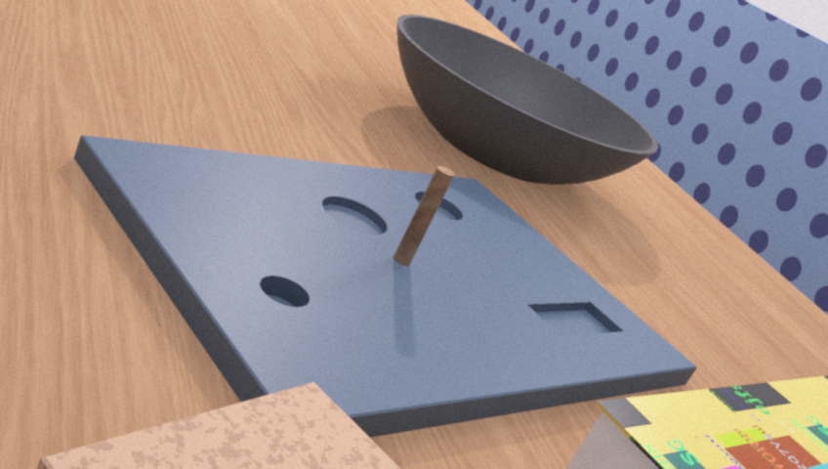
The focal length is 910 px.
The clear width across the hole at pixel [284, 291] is 1.4 cm.
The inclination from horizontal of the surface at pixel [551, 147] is 59°.
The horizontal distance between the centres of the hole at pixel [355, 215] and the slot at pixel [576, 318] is 8.4 cm.
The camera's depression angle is 22°.
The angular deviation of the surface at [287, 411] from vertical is 90°.
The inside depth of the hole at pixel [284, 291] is 0.6 cm.
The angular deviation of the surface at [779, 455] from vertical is 90°.
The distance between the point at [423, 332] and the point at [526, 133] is 17.2 cm.
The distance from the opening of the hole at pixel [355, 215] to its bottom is 0.4 cm.
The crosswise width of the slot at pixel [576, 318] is 1.7 cm.
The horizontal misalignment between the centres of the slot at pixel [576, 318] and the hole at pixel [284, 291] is 11.4 cm.
